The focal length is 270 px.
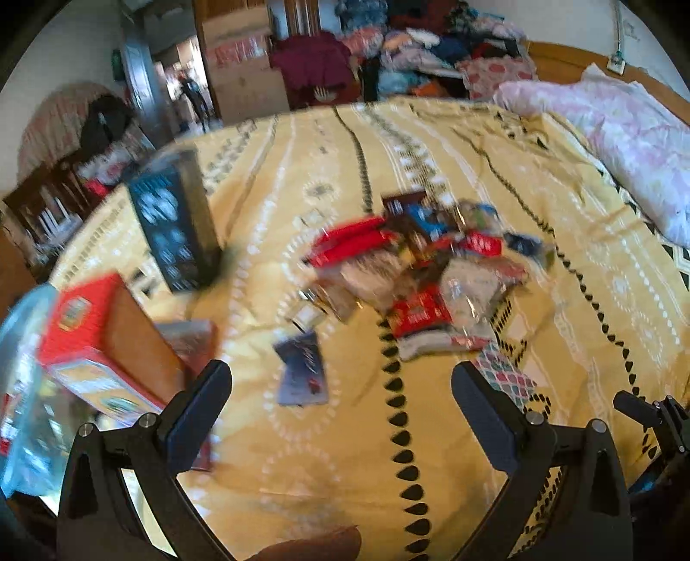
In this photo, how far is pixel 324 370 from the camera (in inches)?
9.99

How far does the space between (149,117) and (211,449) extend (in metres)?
2.507

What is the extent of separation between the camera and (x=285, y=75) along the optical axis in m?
1.113

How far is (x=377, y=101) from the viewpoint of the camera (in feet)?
4.370

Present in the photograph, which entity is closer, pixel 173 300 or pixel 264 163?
pixel 173 300

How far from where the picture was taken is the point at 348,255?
0.333m

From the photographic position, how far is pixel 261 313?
30.3cm

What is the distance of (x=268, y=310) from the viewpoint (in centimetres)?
30.6

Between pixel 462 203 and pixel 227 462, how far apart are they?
488 millimetres

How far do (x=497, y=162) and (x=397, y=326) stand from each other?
539 mm

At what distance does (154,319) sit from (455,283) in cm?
38.7

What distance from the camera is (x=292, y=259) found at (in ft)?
1.181

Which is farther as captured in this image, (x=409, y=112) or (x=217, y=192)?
(x=409, y=112)

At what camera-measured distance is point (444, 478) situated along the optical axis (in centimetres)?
16.5

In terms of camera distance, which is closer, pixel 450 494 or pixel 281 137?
pixel 450 494

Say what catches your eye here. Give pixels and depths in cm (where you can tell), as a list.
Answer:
- bed [431,133]: 67.7 cm
- yellow patterned bedspread [345,453]: 19.6 cm
- loose blue-purple packet [302,367]: 25.7 cm
- pink duvet [625,143]
- tall dark blue box [173,225]: 26.6 cm

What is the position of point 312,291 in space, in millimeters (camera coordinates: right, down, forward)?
(-39, 4, 319)

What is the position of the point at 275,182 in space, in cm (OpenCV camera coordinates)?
(-14.6, -22.3, 52.3)
